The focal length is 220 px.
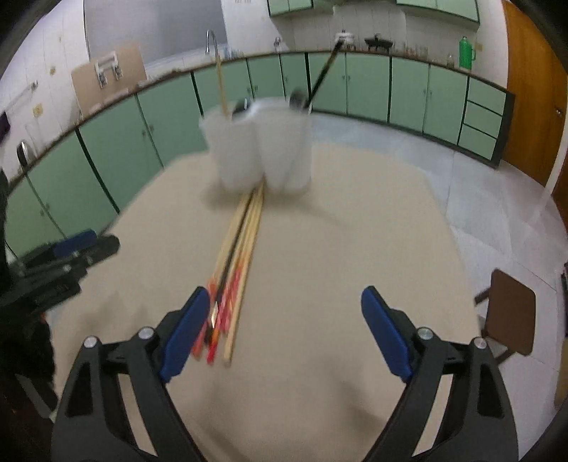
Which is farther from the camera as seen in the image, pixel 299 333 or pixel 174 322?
pixel 299 333

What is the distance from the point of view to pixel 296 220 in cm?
28.0

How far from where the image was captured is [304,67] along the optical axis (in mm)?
1878

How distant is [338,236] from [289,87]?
7.225ft

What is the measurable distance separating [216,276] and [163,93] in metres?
1.487

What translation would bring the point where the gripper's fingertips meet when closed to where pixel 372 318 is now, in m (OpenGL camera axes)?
(0.041, -0.005, 0.036)

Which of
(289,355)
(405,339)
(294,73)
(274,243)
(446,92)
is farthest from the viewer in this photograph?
(294,73)

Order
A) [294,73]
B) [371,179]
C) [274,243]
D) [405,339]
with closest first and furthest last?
[405,339], [274,243], [371,179], [294,73]

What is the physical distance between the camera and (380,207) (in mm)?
280

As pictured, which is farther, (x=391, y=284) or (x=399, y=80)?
(x=399, y=80)

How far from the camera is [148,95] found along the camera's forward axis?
0.994m

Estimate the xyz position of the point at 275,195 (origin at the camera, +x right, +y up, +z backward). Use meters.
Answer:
(-0.015, 0.055, -0.323)

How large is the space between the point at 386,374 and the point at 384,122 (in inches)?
90.03

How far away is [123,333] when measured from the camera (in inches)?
7.21

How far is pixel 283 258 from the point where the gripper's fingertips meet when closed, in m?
0.113

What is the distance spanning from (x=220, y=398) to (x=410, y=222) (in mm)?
295

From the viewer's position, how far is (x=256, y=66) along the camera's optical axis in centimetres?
146.3

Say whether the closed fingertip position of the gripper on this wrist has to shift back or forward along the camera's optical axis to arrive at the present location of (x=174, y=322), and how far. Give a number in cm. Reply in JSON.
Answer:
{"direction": "back", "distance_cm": 5.3}

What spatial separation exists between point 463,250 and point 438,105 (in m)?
1.422

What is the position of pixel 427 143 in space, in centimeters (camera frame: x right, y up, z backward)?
(131.0, 82.2, -156.5)

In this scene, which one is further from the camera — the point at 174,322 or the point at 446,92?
the point at 446,92

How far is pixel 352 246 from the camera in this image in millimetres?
241

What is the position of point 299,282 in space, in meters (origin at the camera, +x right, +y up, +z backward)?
(0.014, -0.051, -0.218)

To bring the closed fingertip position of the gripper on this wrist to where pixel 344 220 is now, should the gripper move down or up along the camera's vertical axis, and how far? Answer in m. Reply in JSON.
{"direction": "up", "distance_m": 0.052}

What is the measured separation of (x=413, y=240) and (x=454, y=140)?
201.8 cm

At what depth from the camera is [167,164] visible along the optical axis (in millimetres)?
1358

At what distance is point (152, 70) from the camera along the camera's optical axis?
48.83 inches
